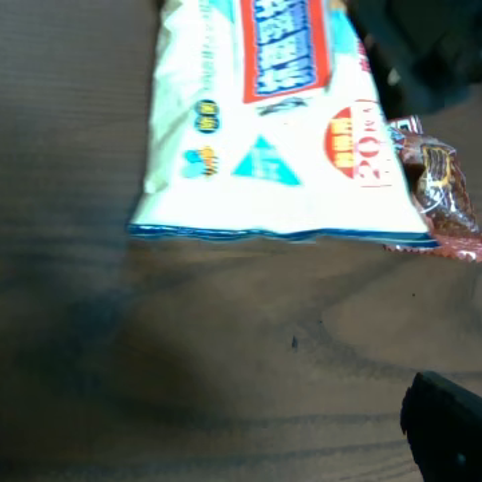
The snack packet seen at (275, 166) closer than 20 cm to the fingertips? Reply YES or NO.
YES.
